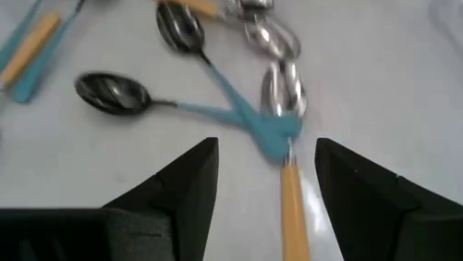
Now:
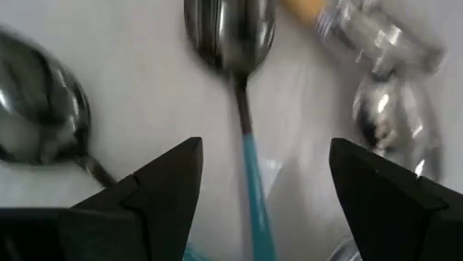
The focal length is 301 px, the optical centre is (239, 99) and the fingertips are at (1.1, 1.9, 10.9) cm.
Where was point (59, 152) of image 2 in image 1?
[142, 105]
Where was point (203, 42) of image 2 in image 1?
[175, 42]
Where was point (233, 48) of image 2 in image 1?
[188, 38]
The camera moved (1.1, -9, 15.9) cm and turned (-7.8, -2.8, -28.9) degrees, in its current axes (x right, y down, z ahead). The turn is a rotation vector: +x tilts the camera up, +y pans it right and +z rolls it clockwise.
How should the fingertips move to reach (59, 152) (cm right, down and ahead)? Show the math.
Same point in image 1: (142, 105)
Lens distortion: small
With the camera's turn undone = (142, 105) rotated by (7.8, 2.8, 28.9) degrees = (175, 21)
Parallax in y = 21 - 152 = -131 px
Pixels from centre = 21 - 99 = -78 px
Depth = (focal length * move down - pixels from centre * move ahead) / parallax = (301 * (-9) - (-78) * 15.9) / (-131) = (-2709 - (-1240.2)) / (-131) = -1468.8 / (-131) = 11.2 cm
Right of the camera = (x - centre x) * depth / focal length = (59 - 239) * 11.2 / 301 = -6.7 cm
Down from the camera = (y - centre y) * depth / focal length = (152 - 99) * 11.2 / 301 = 2.0 cm
From the fingertips = (right, down, depth) - fingertips = (-6.7, 2.0, 11.2) - (1.1, 1.9, 10.9) = (-7.8, 0.1, 0.3) cm
Between the fingers? no
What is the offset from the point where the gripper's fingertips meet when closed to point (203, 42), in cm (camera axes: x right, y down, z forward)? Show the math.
Same point in image 1: (175, 42)
Lens distortion: small
With the camera's turn undone = (175, 42) rotated by (7.8, 2.8, 28.9) degrees = (234, -21)
Parallax in y = -21 - 42 = -63 px
Pixels from centre = -21 - 99 = -120 px
Depth = (focal length * move down - pixels from centre * move ahead) / parallax = (301 * (-9) - (-120) * 15.9) / (-63) = (-2709 - (-1908)) / (-63) = -801 / (-63) = 12.7 cm
Right of the camera = (x - centre x) * depth / focal length = (203 - 239) * 12.7 / 301 = -1.5 cm
Down from the camera = (y - centre y) * depth / focal length = (42 - 99) * 12.7 / 301 = -2.4 cm
From the fingertips = (right, down, depth) - fingertips = (-1.5, -2.4, 12.7) - (1.1, 1.9, 10.9) = (-2.6, -4.3, 1.8) cm
Between the fingers? no
